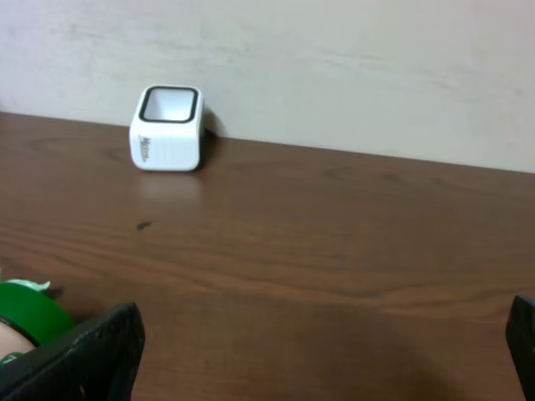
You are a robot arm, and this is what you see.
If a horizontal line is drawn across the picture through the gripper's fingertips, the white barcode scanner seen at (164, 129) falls above it.
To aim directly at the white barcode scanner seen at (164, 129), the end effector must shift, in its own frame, down.
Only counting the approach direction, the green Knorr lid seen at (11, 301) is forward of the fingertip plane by 96 millimetres.
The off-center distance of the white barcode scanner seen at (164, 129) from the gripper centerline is 203 millimetres to the left.
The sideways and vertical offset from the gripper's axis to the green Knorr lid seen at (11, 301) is 184 millimetres to the left and 73 millimetres down.
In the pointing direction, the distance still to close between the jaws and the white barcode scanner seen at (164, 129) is 389 millimetres.
